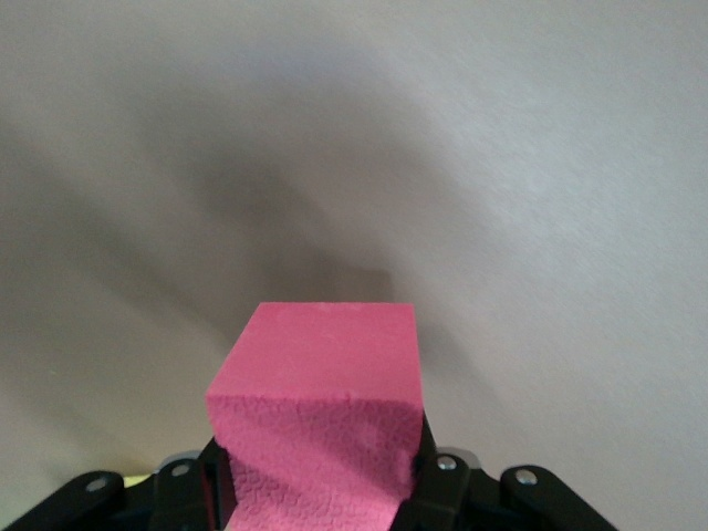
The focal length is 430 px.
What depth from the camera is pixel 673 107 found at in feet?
0.542

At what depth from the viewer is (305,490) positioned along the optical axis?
125mm

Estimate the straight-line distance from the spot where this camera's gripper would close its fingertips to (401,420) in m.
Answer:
0.057

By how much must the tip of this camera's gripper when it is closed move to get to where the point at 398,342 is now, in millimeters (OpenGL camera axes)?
(24, 35, 25)

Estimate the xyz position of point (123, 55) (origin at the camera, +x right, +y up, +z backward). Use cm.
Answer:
(-10.5, 9.5, -19.0)

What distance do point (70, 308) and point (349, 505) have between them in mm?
191

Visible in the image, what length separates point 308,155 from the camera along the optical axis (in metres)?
0.190

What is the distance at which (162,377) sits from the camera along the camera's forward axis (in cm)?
23.3

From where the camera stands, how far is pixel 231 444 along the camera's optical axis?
12.1cm

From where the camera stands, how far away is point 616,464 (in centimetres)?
20.7

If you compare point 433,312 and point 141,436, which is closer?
point 433,312

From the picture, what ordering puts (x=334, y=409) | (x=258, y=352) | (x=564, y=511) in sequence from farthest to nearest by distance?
1. (x=258, y=352)
2. (x=334, y=409)
3. (x=564, y=511)

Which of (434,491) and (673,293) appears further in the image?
(673,293)

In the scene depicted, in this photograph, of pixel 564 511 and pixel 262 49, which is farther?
pixel 262 49

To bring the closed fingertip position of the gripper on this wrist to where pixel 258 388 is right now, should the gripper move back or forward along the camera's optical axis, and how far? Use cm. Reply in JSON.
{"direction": "back", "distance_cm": 4.7}

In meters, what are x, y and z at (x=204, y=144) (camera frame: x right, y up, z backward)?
(-0.070, 0.056, -0.196)

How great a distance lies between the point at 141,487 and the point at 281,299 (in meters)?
0.109

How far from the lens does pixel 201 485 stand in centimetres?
10.5

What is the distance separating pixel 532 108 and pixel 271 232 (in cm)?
12.5

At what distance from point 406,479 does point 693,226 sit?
156 mm

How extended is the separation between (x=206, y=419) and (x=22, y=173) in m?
0.158

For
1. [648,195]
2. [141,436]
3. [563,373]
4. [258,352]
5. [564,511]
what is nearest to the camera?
[564,511]

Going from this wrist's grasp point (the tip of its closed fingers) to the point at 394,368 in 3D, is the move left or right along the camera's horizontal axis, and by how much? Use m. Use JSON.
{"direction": "right", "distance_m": 0.022}

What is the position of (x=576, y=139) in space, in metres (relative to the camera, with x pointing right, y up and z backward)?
(0.090, 0.052, -0.173)

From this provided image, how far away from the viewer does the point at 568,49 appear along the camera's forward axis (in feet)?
0.542

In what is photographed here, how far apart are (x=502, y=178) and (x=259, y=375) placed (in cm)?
12.7

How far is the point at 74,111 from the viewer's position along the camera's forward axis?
20.0cm
